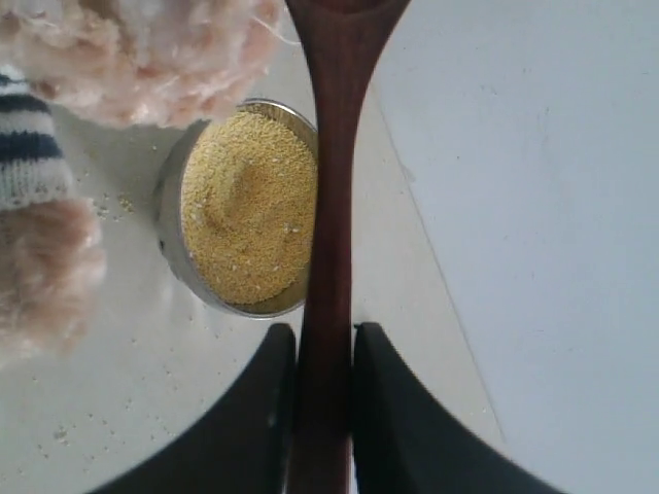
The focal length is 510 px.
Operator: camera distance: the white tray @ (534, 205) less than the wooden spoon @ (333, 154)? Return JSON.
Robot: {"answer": false}
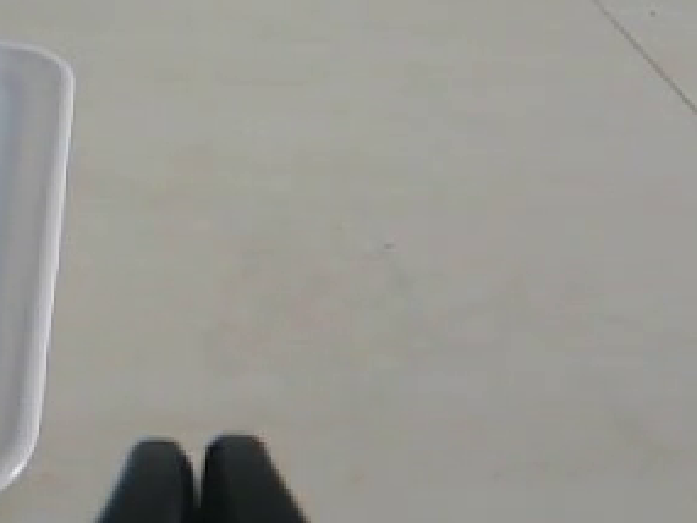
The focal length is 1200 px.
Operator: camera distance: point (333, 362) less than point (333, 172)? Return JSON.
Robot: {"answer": true}
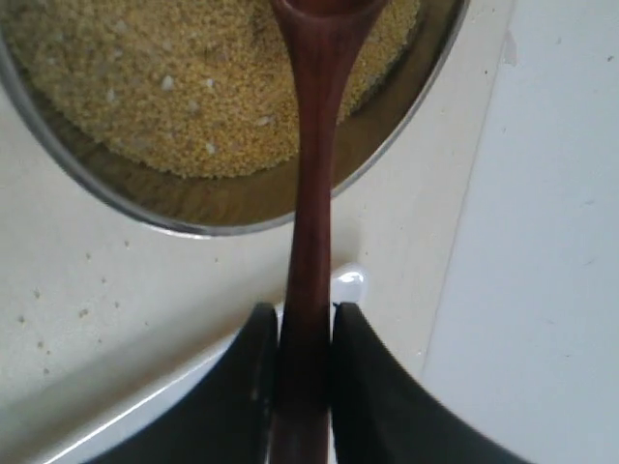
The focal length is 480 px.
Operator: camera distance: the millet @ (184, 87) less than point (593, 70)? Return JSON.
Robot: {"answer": true}
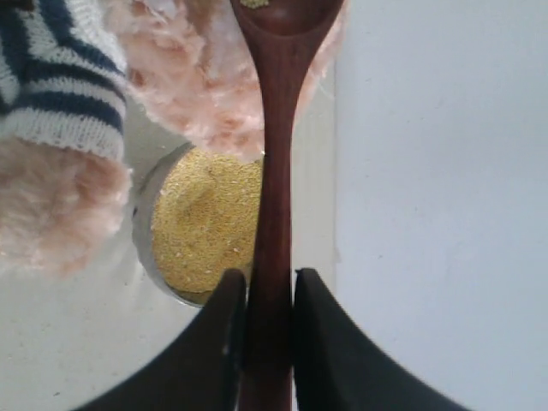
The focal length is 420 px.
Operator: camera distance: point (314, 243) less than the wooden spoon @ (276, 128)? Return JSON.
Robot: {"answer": false}
